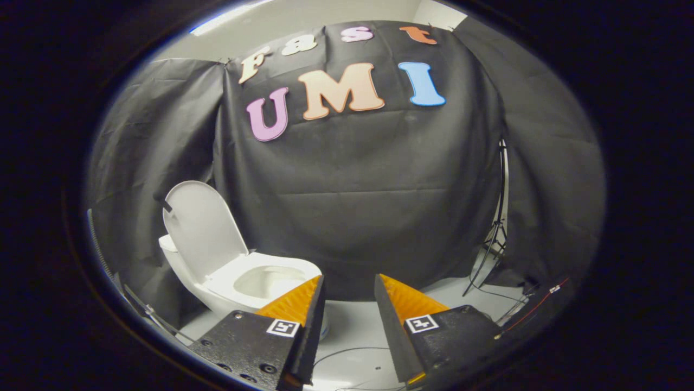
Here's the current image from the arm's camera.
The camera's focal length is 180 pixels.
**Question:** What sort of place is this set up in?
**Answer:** It is an indoor space with a pale grey floor, closed off by hanging black cloth.

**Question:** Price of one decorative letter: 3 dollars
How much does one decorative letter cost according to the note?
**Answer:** One decorative letter costs 3 dollars.

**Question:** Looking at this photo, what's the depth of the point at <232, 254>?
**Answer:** 65.1 cm

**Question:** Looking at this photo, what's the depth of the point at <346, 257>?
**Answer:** 80.1 cm

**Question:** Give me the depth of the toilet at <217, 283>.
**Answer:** 42.2 cm

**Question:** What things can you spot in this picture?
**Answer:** I can see a white toilet, colourful letters, dark cloth drapes, and two gripper fingers with black-and-white square markers.

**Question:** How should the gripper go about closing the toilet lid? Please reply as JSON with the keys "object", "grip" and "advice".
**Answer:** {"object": "toilet lid", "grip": "light hold or push near the lid's upper edge", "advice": "Tip it forward slowly and guide it all the way down so it doesn't slam."}

